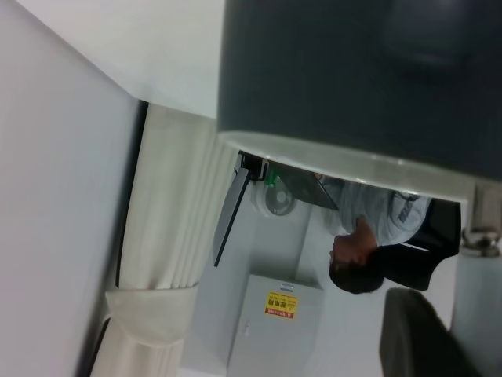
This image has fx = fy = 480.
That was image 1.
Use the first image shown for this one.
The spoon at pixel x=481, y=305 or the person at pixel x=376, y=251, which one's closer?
The spoon
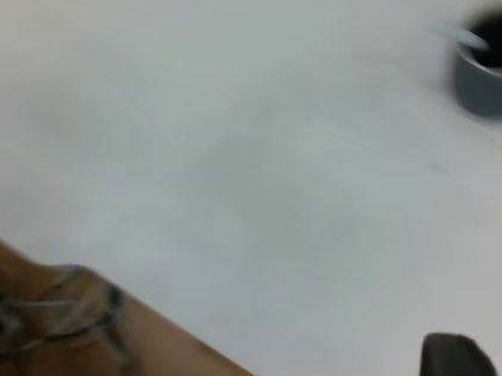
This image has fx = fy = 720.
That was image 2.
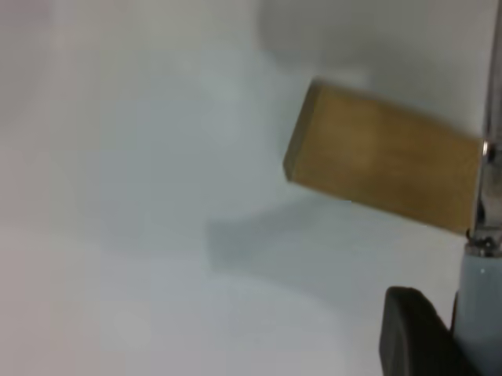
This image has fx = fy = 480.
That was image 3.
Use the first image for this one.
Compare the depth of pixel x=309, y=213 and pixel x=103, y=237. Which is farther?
Pixel x=309, y=213
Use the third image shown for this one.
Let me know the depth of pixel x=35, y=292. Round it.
Approx. 19 cm
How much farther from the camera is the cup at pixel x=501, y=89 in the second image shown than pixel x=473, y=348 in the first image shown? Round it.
49 cm
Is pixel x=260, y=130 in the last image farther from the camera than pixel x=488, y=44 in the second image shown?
No
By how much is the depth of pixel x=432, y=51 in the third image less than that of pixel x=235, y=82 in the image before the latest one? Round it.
58 cm
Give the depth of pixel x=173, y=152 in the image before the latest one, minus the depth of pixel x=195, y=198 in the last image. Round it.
54 cm
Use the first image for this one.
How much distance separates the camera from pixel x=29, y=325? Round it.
Approx. 58 cm
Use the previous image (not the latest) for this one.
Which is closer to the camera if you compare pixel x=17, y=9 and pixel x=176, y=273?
Pixel x=176, y=273
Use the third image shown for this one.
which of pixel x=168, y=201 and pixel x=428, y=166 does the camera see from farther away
Pixel x=168, y=201
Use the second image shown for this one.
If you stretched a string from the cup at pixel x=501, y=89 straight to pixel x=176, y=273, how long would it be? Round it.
Approx. 33 cm
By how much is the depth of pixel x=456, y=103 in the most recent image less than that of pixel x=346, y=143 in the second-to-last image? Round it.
52 cm
